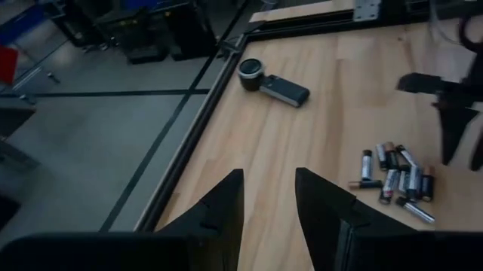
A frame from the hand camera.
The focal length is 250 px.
1. If this photo were cropped to just its left half, would most of the small dark-ended battery located at (374, 184) survive the crop?
no
2. If x were measured rightward from the left edge, which of the black-and-copper Duracell battery located at (428, 173) and the image centre would have the higher x, the object or the centre?
the object
